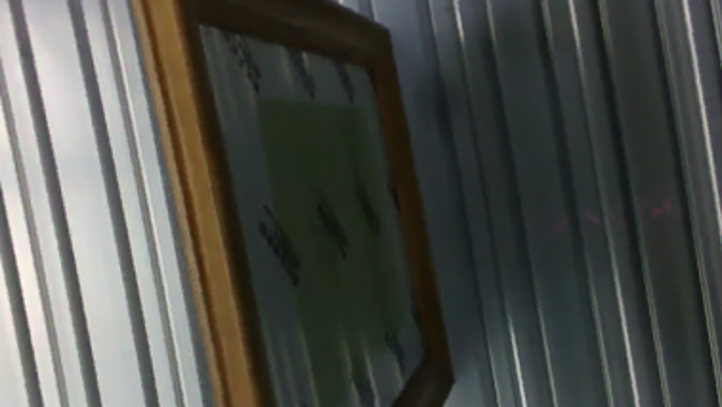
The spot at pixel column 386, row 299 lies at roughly 52.0 cm from the camera.
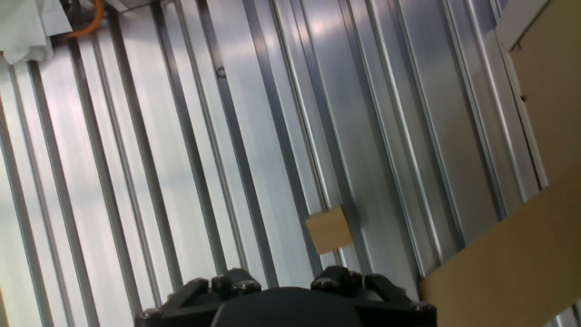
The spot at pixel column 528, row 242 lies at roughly 20.9 cm from the camera.
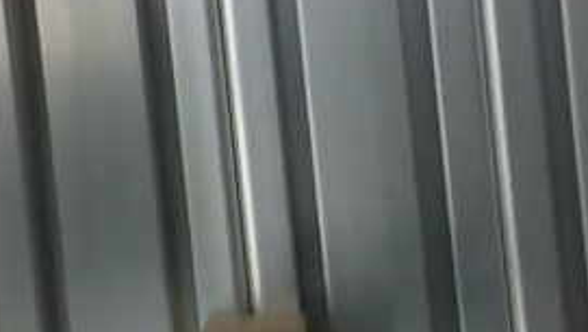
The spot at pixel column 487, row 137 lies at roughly 30.0 cm from the camera.
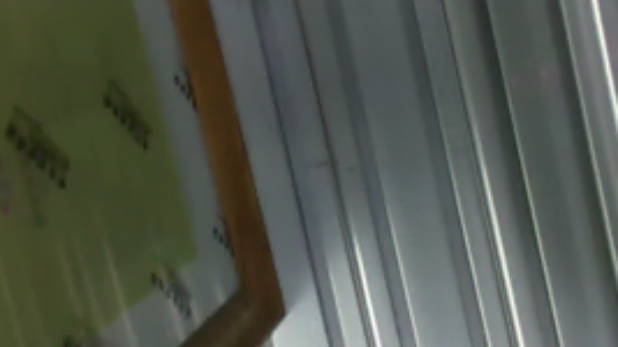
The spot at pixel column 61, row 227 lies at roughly 40.8 cm from the camera.
